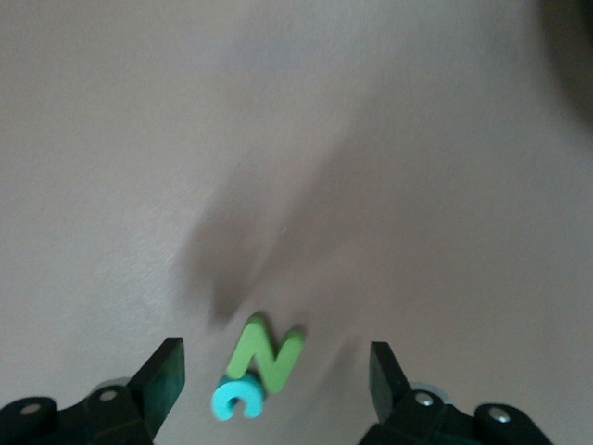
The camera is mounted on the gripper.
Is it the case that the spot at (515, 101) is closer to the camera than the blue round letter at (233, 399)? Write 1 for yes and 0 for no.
1

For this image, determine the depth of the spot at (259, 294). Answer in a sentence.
The range from the camera to the spot at (259, 294) is 17.5 centimeters.

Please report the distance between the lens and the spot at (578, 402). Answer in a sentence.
The distance between the lens and the spot at (578, 402) is 19.3 centimeters.

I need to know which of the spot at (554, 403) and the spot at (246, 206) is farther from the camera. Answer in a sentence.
Between the spot at (246, 206) and the spot at (554, 403), the one that lies farther from the camera is the spot at (554, 403).

